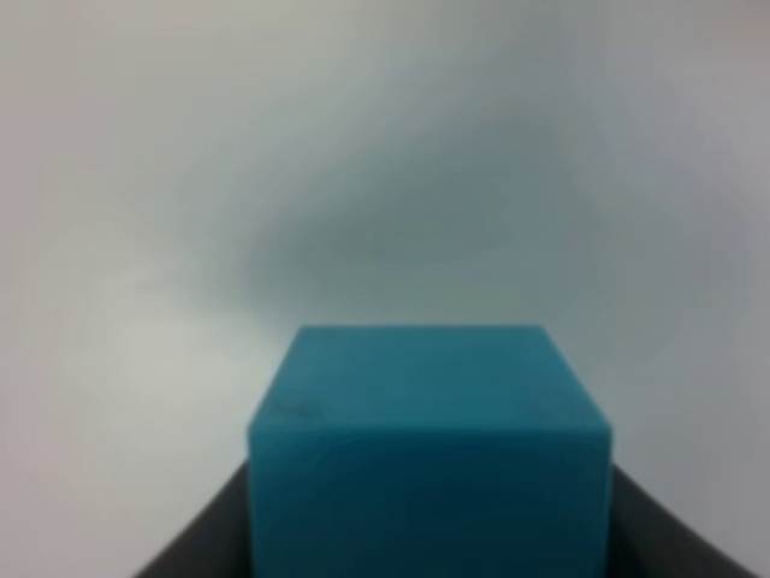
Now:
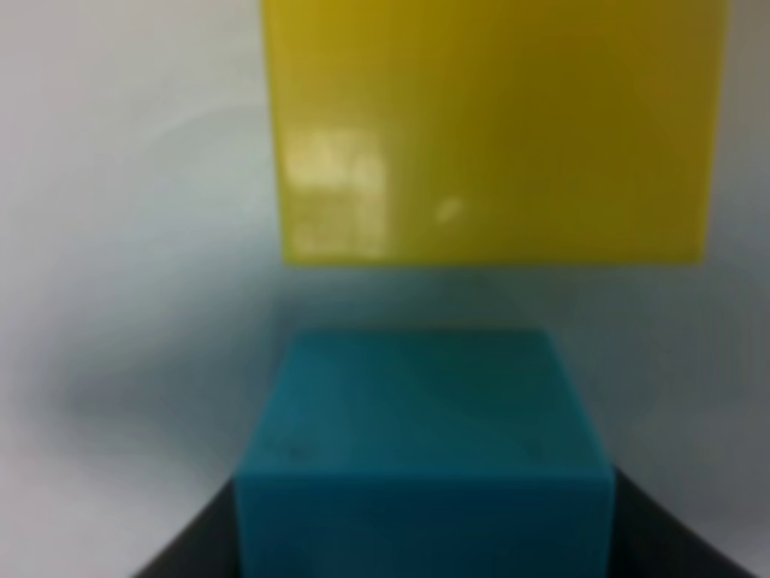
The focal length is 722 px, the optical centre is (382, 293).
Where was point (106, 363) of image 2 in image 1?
out of view
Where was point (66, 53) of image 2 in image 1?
out of view
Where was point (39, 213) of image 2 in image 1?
out of view
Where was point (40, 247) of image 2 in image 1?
out of view
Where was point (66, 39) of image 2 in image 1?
out of view
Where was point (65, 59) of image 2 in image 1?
out of view
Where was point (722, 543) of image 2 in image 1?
on the gripper
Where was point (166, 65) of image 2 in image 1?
out of view
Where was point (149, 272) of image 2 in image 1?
out of view
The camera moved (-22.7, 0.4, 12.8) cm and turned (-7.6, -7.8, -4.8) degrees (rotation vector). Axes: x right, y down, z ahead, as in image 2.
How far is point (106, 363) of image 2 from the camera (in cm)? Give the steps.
In image 1: out of view, so can't triangulate
Estimated depth ≈ 11.5 cm
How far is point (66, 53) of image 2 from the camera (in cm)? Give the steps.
In image 1: out of view, so can't triangulate
Estimated depth ≈ 10.2 cm
